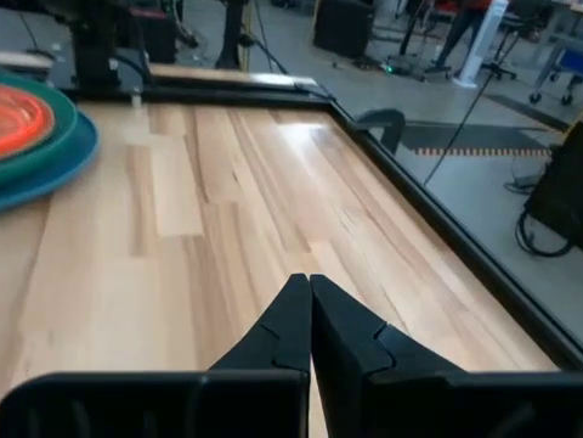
Operator: What's the distance from my viewpoint to pixel (350, 61)? (in centimetres)
Robot: 406.9
Operator: distance camera pixel (198, 251)
(in centimetres)
Robot: 33.9
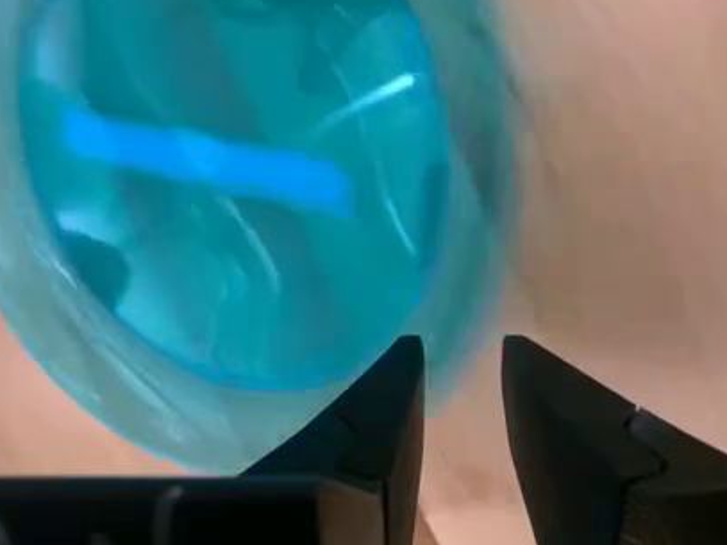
Operator: What's the distance from my viewpoint to pixel (406, 286)? (in centimetres)
Robot: 12.0
Operator: distance camera pixel (547, 40)
(in centimetres)
Robot: 9.8
